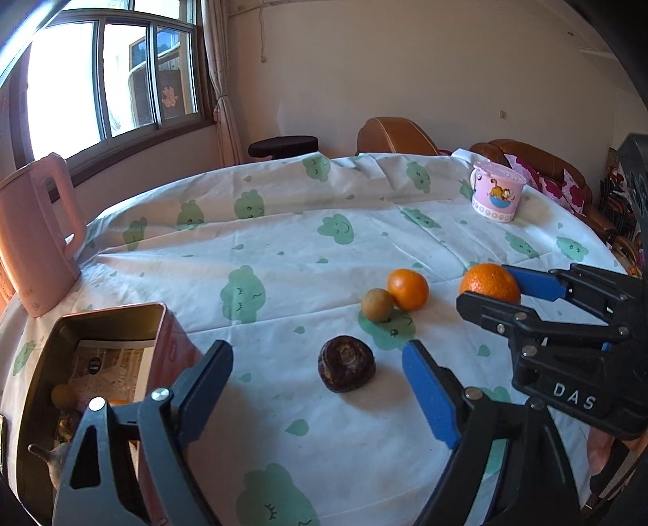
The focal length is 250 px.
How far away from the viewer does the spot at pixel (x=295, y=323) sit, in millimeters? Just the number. 195
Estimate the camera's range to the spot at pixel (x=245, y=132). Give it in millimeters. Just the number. 2112
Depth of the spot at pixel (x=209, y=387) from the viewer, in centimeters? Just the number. 8.1
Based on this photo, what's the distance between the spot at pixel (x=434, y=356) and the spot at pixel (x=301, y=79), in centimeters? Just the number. 251.6
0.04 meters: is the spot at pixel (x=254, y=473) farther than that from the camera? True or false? True.
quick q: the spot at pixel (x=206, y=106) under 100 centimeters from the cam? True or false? False.
